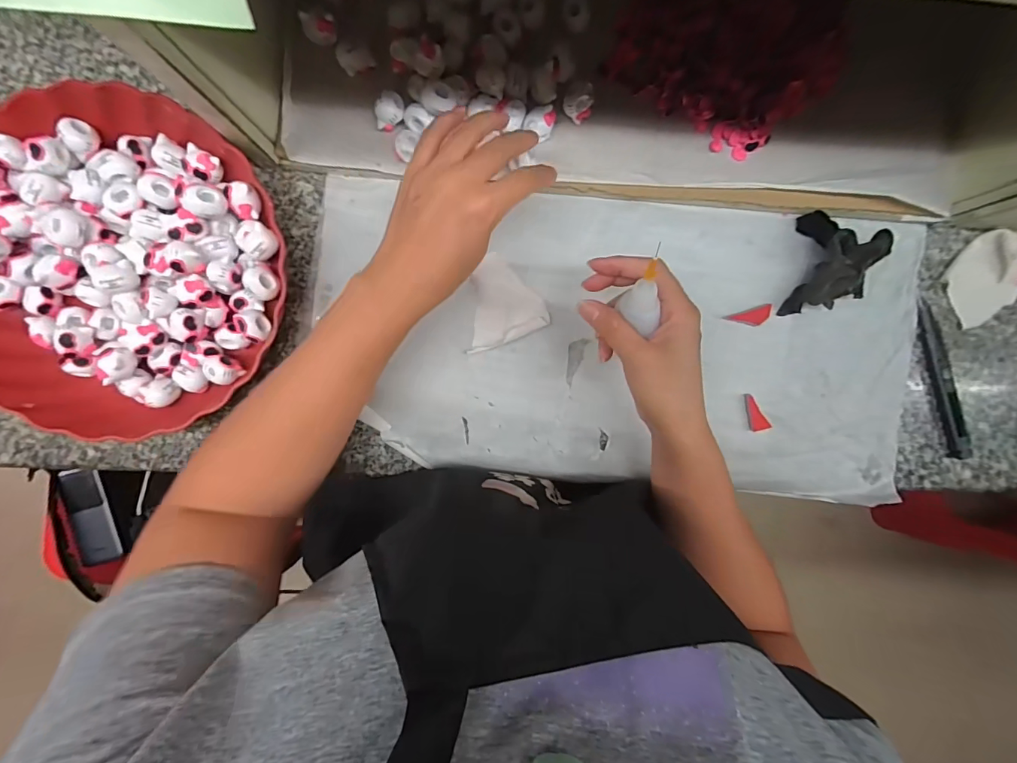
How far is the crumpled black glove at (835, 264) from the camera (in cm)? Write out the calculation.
Endpoints: (819, 210), (797, 313)
Actual size ≈ 8.5 cm
Apparent size = √((819 − 797)² + (313 − 210)²) = 105 px
Focal length ≈ 430 px
Depth = focal length × actual size ÷ apparent size = 430 × 8.5 ÷ 105 = 34.8 cm
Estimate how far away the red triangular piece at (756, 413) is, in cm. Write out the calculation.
Endpoints: (744, 394), (767, 430)
Actual size ≈ 3.6 cm
Apparent size = √((767 − 744)² + (430 − 394)²) = 43 px
Depth = focal length × actual size ÷ apparent size = 430 × 3.6 ÷ 43 = 36.0 cm
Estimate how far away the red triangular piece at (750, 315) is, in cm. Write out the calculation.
Endpoints: (725, 320), (772, 305)
Actual size ≈ 4.1 cm
Apparent size = √((772 − 725)² + (320 − 305)²) = 49 px
Depth = focal length × actual size ÷ apparent size = 430 × 4.1 ÷ 49 = 36.0 cm
